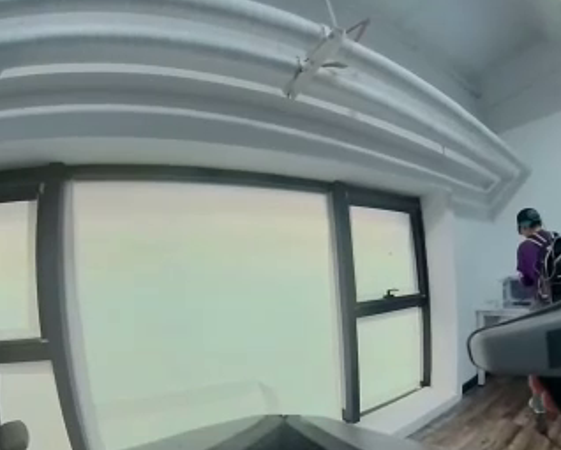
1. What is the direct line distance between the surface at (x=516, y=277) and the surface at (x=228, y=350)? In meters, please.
2.44 m.
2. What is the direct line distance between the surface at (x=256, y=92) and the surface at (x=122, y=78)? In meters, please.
0.62 m.
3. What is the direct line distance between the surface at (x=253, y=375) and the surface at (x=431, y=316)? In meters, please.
1.66 m.
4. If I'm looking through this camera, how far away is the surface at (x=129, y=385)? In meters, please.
1.09 m.
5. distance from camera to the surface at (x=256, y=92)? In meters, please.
1.30 m.
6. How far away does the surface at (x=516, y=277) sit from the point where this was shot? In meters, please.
1.86 m.
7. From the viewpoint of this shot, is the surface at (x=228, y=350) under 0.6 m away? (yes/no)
No.
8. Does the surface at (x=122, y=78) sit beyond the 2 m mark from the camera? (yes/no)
No.
